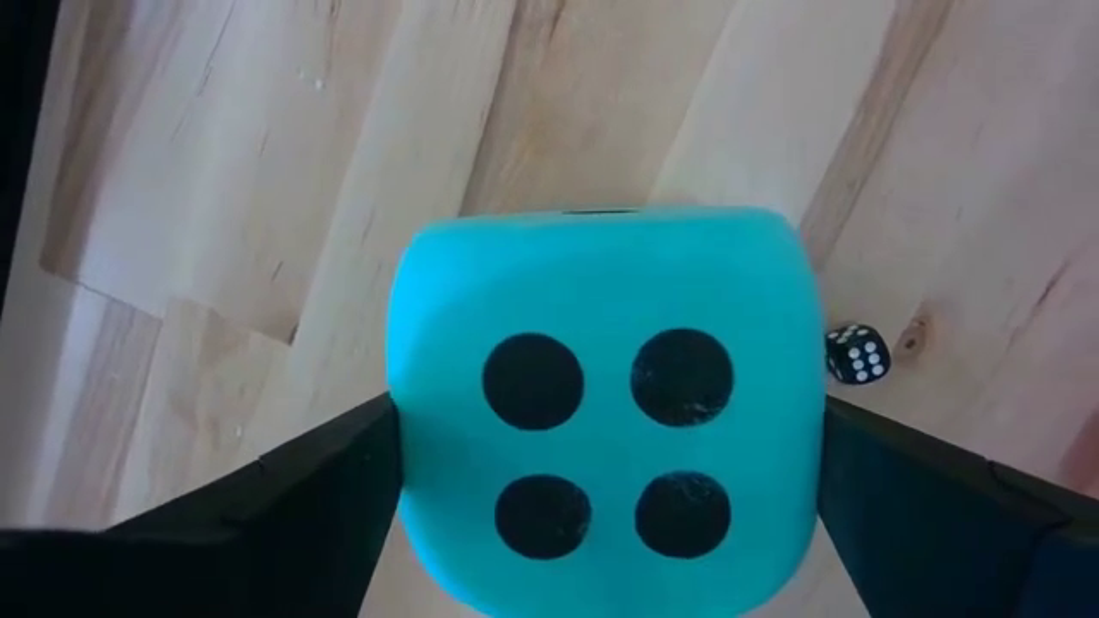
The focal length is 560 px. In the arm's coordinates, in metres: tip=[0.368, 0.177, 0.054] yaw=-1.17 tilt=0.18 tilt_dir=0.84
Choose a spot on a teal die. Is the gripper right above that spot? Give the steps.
Teal die: pixel (605, 412)
Going straight down, the gripper lands at: (605, 411)
Gap right in the image ~ 0.000 m
Gap up in the image ~ 0.005 m
Image right, in the arm's axes = (cos(yaw), sin(yaw)) = (cos(-1.17), sin(-1.17)) = (0.390, -0.921)
Image up, in the arm's axes = (-sin(yaw), cos(yaw)) = (0.921, 0.390)
Move = gap right * image right + gap up * image up = 0.000 * (0.390, -0.921) + 0.005 * (0.921, 0.390) = (0.005, 0.002) m
Goal = tip + move = (0.368, 0.177) + (0.005, 0.002) = (0.373, 0.179) m
Distance to move = sqrt(0.005**2 + 0.002**2) = 0.005 m
Lined up (within 0.02 m)? 0.005 < 0.02, so yes
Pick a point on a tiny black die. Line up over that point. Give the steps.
Tiny black die: pixel (857, 354)
Going straight down, the gripper lands at: (605, 411)
Gap right in the image ~ 0.072 m
Gap up in the image ~ -0.001 m
Image right, in the arm's axes = (cos(yaw), sin(yaw)) = (cos(-1.17), sin(-1.17)) = (0.390, -0.921)
Image up, in the arm's axes = (-sin(yaw), cos(yaw)) = (0.921, 0.390)
Move = gap right * image right + gap up * image up = 0.072 * (0.390, -0.921) + (-0.001) * (0.921, 0.390) = (0.027, -0.067) m
Goal = tip + move = (0.368, 0.177) + (0.027, -0.067) = (0.395, 0.110) m
Distance to move = sqrt(0.027**2 + (-0.067)**2) = 0.072 m
Already lined up (within 0.02 m)? 0.072 >= 0.02, so no
